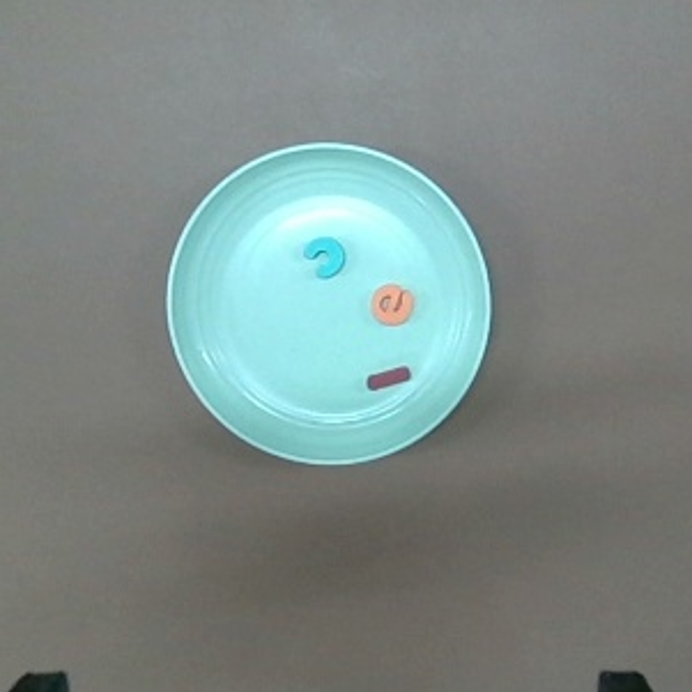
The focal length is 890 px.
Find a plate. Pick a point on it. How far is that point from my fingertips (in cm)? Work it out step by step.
Where the fingertips would meet: at (337, 691), depth ≈ 16.4 cm
Plate: at (327, 286), depth ≈ 56.2 cm
Ahead = object depth − fingertip depth = 56.2 − 16.4 = 39.8 cm
Right of the fingertips ≈ -3.1 cm
Down from the fingertips ≈ -10.5 cm
Total distance = √(ahead² + right² + down²) = √(39.8² + (-3.1)² + (-10.5)²) = 41.3 cm
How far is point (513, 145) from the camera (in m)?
0.553
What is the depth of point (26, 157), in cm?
55.2
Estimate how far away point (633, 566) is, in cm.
59.9
